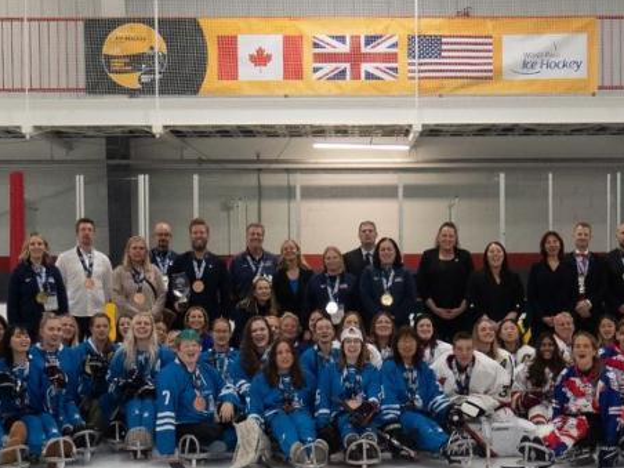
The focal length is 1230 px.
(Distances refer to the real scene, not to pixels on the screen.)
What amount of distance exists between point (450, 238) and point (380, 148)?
325 inches

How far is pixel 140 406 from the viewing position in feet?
32.9

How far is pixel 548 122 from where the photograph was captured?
16719 millimetres

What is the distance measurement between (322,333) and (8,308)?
334cm

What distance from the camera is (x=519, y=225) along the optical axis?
19736 mm

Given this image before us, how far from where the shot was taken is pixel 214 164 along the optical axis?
19.8 m

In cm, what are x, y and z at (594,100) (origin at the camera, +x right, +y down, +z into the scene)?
(386, -183, 1672)

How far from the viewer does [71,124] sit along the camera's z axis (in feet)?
55.9

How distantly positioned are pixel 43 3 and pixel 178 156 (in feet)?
10.4

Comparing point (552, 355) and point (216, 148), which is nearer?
point (552, 355)

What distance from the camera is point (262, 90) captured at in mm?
16690

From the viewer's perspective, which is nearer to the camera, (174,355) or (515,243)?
(174,355)

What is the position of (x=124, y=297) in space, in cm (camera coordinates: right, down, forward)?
(-167, 57, 1120)

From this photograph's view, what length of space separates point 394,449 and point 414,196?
1074 cm

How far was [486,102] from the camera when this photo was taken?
659 inches

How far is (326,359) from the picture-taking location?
9671mm

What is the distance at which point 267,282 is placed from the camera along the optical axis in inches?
430

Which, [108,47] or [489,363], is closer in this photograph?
[489,363]

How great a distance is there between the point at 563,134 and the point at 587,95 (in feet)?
8.66

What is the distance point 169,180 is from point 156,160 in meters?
0.42

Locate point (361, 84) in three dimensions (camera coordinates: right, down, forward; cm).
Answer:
(67, -202, 1676)
